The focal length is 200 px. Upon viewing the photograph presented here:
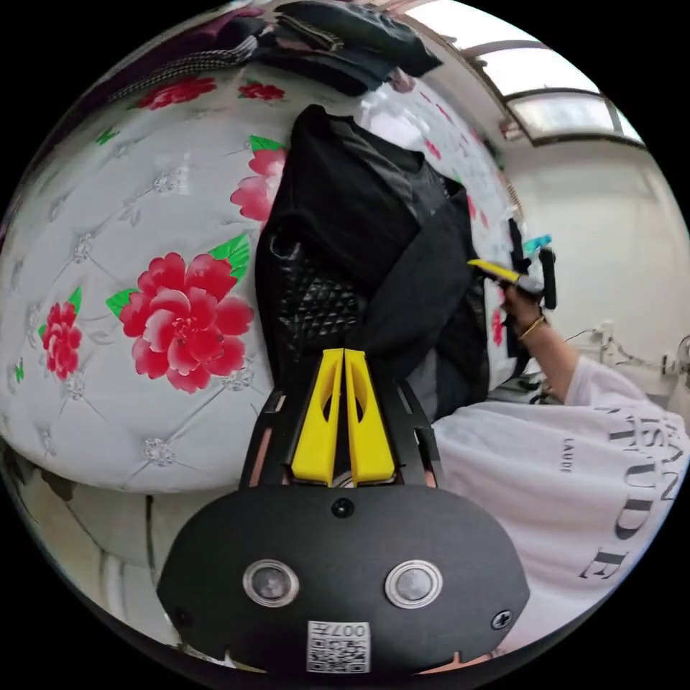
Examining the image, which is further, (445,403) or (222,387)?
(445,403)

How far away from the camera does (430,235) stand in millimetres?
269

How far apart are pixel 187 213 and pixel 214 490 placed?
0.253 meters

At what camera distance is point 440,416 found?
0.998ft

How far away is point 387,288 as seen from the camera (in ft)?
0.698

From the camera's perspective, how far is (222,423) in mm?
146

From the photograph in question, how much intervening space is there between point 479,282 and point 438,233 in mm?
169

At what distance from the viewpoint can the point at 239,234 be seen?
0.147m

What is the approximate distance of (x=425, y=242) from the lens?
25.5cm

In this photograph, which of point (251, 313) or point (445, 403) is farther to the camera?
point (445, 403)

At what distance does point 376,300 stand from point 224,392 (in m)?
0.171

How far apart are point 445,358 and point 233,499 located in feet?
1.036

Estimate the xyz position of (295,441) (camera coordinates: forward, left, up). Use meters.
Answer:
(0.068, 0.019, -0.033)

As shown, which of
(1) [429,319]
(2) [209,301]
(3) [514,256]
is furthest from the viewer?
(3) [514,256]

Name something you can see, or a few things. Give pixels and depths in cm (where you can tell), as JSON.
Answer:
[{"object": "flowered bed", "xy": [129, 215]}, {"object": "black long sleeve", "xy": [360, 236], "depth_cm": 19.0}]

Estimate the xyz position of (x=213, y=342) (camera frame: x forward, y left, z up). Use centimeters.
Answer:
(14.4, 10.9, 0.7)

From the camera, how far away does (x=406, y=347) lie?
0.235 meters

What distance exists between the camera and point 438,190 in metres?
0.303
